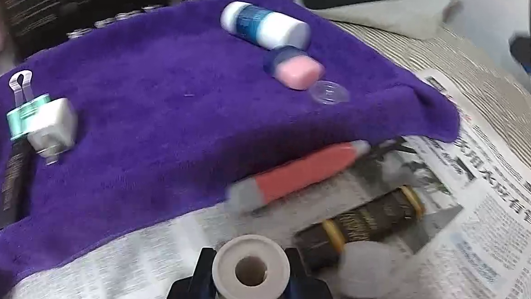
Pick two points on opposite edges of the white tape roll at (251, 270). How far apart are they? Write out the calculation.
Physical span: about 2.7 cm
Edge pixels: (216, 288), (289, 265)
Span in the image = sqrt((289 - 216)^2 + (288 - 265)^2) = 77 px
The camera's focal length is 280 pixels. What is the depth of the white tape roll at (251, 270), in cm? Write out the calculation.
Distance = focal length * physical span / span in the image = 280 * 2.7 / 77 = 9.8 cm
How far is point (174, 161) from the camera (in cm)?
11.7
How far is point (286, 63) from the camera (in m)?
0.190
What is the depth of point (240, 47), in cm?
23.4
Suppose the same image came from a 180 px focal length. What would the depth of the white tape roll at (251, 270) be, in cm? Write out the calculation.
Distance = focal length * physical span / span in the image = 180 * 2.7 / 77 = 6.3 cm
